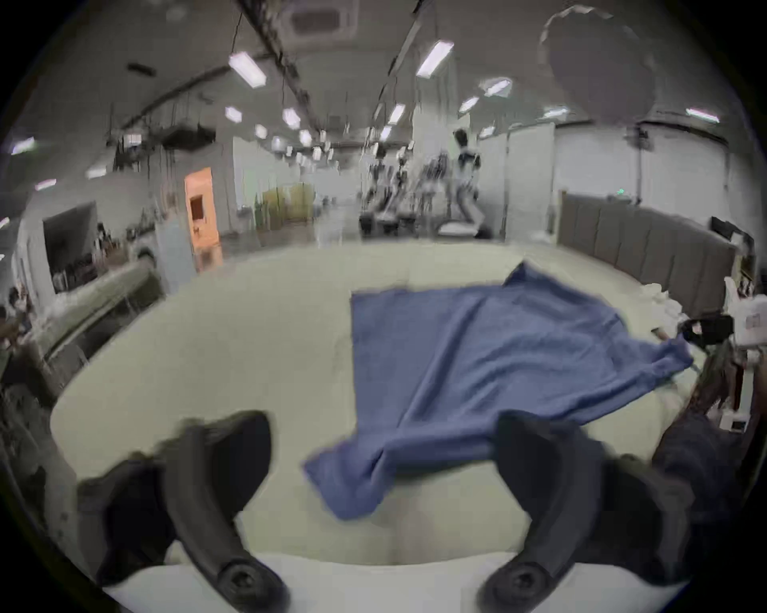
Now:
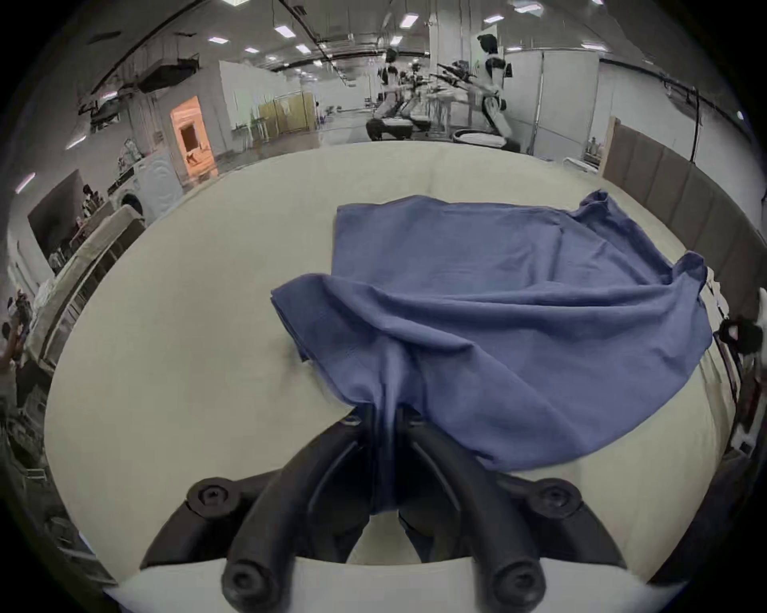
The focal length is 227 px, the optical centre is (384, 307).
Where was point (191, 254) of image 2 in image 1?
[254, 312]
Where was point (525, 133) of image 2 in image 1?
[497, 215]
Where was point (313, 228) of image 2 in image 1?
[342, 304]
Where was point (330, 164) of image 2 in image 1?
[341, 262]
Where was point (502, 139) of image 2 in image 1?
[475, 227]
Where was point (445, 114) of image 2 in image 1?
[427, 207]
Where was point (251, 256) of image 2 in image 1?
[307, 317]
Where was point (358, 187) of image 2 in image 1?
[364, 281]
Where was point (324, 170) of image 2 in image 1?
[338, 267]
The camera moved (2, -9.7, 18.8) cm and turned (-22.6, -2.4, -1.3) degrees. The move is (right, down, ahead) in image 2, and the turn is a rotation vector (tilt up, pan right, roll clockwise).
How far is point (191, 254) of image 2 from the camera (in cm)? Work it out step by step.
In image 1: (254, 312)
Lens distortion: too large to triangulate
Depth by eye ≈ 26.4 cm
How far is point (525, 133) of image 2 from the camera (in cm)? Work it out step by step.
In image 1: (497, 215)
Lens distortion: too large to triangulate
Depth by eye ≈ 218.3 cm
